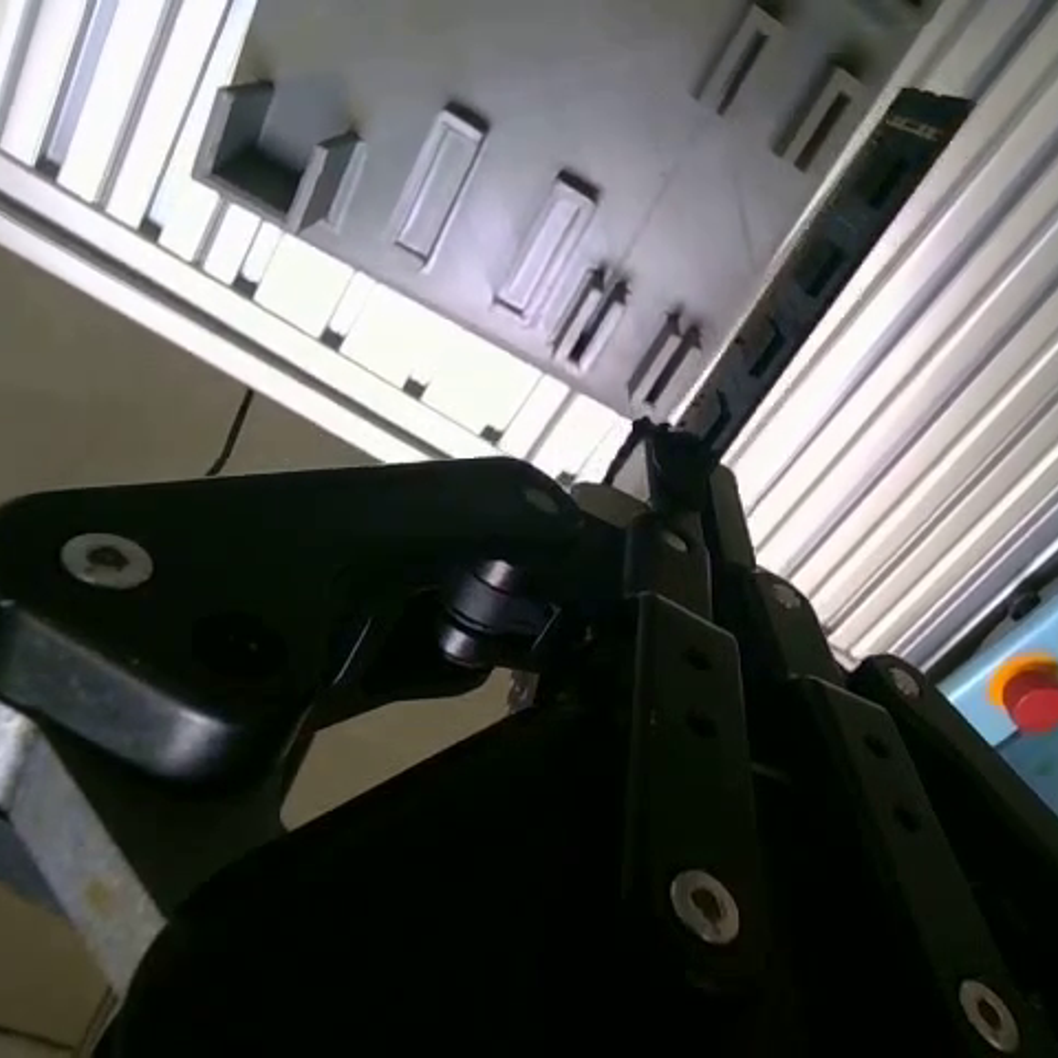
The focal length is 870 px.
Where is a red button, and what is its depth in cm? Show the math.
Location: (1034, 695)
Opposite edges: (1022, 673), (1054, 729)
Size in pixels = sqrt((1054 - 1022)^2 + (729 - 673)^2) = 64 px
True size: about 3.0 cm
Depth = focal length * true size / size in pixels = 870 * 3.0 / 64 = 40.8 cm
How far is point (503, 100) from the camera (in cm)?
32.0
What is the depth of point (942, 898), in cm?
7.2
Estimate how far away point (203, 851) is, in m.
0.064
